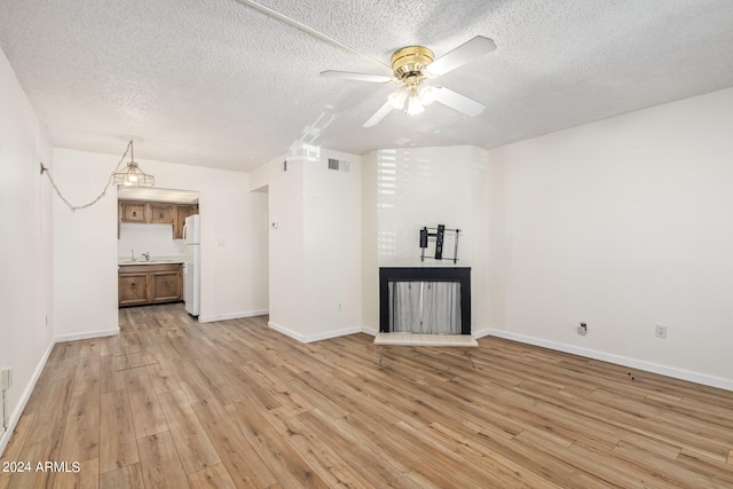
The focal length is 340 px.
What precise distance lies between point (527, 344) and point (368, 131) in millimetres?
3209

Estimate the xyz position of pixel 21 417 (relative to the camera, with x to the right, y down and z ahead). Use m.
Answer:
(-2.46, 1.23, 2.41)

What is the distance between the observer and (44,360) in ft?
11.5

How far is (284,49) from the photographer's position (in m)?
2.18

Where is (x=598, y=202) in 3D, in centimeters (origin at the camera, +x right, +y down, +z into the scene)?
(246, -45, 359)

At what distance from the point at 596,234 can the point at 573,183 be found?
62 cm

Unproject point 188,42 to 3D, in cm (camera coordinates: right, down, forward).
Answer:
(-111, -125, 210)

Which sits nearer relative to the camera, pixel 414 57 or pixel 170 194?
pixel 414 57

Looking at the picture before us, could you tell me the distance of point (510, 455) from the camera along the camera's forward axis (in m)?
1.98

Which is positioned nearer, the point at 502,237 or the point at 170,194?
the point at 502,237

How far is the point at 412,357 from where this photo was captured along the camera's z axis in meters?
3.72

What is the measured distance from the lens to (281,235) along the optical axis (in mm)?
4793

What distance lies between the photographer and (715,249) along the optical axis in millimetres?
2920

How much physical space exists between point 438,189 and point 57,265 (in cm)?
501

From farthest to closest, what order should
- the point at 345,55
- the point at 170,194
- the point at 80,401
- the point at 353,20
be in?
the point at 170,194
the point at 80,401
the point at 345,55
the point at 353,20

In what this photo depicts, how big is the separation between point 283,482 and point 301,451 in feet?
0.90

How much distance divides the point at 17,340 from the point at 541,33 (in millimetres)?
4161

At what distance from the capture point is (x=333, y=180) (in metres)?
4.63

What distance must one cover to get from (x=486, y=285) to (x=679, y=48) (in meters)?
3.04

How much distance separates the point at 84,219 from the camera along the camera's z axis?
4.52 m

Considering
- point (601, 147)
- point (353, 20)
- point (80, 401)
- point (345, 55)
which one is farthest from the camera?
point (601, 147)

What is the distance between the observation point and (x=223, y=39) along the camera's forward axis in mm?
2068
